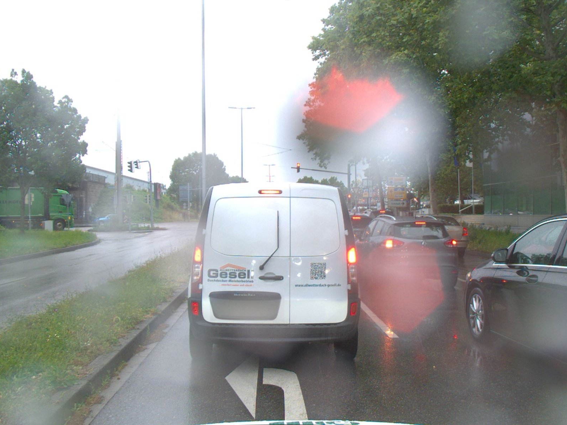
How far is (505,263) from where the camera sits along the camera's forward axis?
6.43 metres

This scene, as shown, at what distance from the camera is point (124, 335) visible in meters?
6.29

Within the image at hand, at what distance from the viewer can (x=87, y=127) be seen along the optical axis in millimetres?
33775

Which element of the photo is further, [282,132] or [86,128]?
[86,128]

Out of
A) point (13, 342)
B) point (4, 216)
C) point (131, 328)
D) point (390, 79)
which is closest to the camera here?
point (13, 342)

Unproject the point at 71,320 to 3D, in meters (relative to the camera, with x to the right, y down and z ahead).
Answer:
(-2.52, 1.23, 6.82)

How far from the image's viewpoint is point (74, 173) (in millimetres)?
31069

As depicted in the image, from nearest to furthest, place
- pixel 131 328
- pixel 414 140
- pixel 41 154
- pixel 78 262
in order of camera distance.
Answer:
pixel 131 328
pixel 78 262
pixel 414 140
pixel 41 154

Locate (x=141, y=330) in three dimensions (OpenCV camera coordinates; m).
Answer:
(-1.55, 1.23, 6.23)

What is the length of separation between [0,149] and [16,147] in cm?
476

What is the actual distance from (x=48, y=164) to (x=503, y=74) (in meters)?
23.0

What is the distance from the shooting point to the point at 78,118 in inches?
1283

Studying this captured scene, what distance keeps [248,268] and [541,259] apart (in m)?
2.96

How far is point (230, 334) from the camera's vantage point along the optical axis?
537 cm

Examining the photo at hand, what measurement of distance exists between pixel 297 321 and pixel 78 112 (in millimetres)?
30837

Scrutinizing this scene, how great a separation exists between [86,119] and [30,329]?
28.3 metres

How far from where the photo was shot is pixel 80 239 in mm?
31440

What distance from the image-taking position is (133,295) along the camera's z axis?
8.11 meters

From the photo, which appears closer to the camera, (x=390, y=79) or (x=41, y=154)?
(x=390, y=79)

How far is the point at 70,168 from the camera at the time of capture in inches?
1225

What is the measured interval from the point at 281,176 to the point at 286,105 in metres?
0.64

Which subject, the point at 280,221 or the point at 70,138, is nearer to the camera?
the point at 280,221

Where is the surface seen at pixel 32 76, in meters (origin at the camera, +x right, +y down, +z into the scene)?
(-13.70, -7.06, 31.18)
